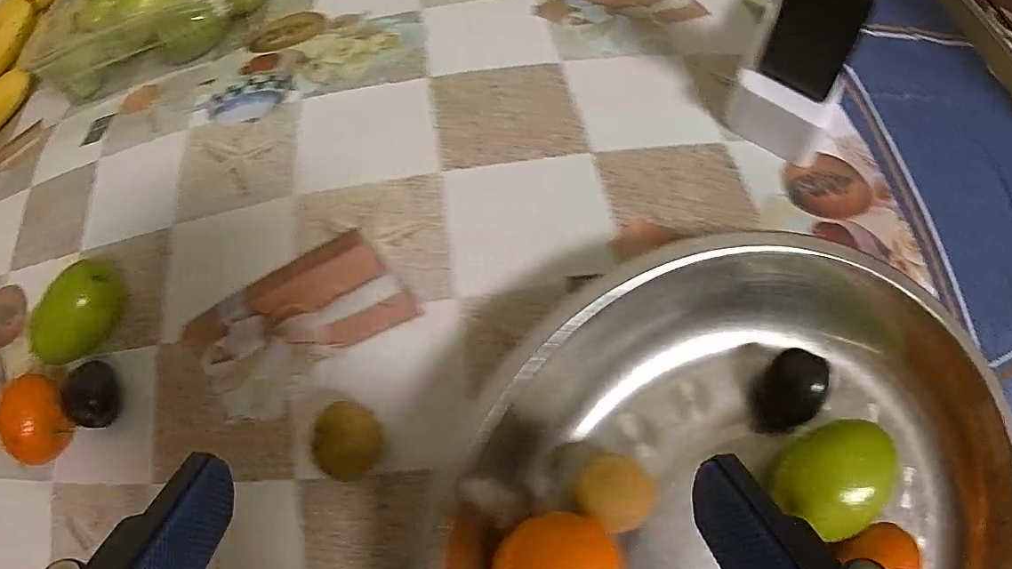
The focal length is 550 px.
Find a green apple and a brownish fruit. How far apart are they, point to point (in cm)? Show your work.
Green apple: pixel (77, 309), depth ~ 19.2 cm
Brownish fruit: pixel (349, 438), depth ~ 16.6 cm
Gap in the image plane ~ 13.4 cm
Depth gap = 19.2 - 16.6 = 2.6 cm
Straight-line distance = sqrt(gap in the image plane**2 + depth gap**2) = sqrt(13.4**2 + 2.6**2) = 13.6 cm
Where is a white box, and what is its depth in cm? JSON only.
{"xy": [782, 115], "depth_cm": 19.9}
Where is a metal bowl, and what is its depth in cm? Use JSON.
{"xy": [685, 260], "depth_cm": 16.6}
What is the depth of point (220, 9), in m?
0.27
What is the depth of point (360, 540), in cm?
17.3
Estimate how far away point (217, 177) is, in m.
0.24
